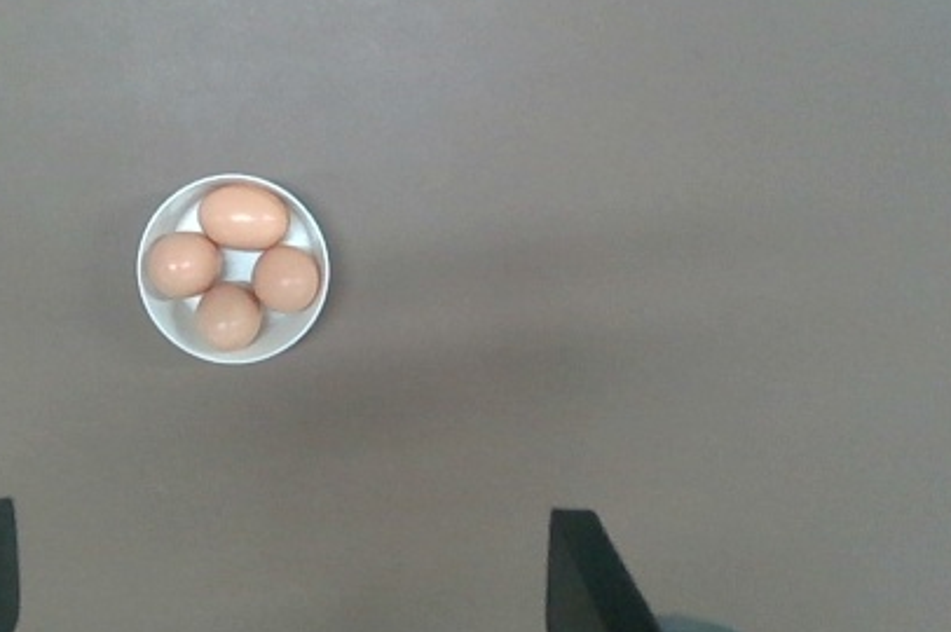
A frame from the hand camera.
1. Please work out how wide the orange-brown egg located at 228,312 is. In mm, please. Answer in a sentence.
Edge to edge, the orange-brown egg located at 228,312 spans 39 millimetres.
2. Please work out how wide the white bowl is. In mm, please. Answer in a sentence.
Edge to edge, the white bowl spans 119 millimetres.
